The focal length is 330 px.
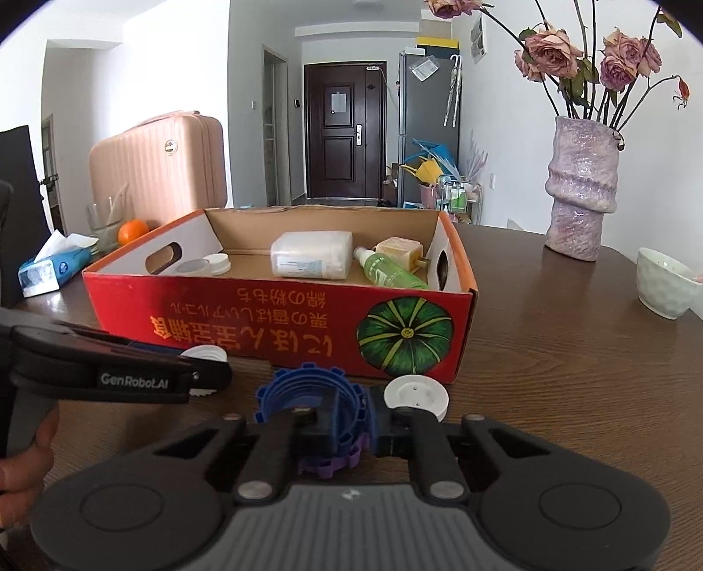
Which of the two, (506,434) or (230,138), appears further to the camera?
(230,138)

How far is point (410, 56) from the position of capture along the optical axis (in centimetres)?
214.3

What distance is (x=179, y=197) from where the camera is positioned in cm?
50.5

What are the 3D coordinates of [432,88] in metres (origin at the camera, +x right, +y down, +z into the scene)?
(0.690, -1.993, 2.275)

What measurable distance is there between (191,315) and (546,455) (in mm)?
222

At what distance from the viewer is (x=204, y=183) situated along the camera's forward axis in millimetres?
528

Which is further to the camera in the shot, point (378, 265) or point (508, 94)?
point (508, 94)

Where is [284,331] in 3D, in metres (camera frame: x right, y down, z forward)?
(-0.043, 0.009, 0.205)

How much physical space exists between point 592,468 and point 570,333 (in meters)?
0.26

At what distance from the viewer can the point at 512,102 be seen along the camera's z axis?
3.806 feet

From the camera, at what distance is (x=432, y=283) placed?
1.035ft

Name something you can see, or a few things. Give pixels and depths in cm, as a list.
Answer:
- red cardboard box (281, 325): 20.3 cm

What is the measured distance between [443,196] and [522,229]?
0.76 m

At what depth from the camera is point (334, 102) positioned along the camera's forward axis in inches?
151.60

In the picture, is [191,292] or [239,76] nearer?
[191,292]

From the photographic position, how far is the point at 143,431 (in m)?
0.16

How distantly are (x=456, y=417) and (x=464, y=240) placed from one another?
37.1cm

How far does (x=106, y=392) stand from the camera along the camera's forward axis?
0.313 feet
